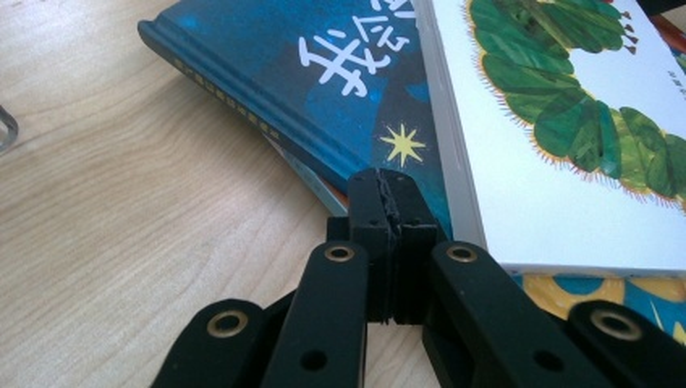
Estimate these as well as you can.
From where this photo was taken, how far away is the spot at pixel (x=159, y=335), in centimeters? 11.0
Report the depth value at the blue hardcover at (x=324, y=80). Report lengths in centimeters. 13.0
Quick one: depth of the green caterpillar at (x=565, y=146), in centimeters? 12.2
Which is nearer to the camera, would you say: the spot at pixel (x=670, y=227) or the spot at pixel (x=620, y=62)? spot at pixel (x=670, y=227)
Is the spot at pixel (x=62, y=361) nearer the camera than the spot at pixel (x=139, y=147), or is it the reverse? spot at pixel (x=62, y=361)
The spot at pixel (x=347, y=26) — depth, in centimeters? 14.5
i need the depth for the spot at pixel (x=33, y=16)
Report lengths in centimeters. 14.8
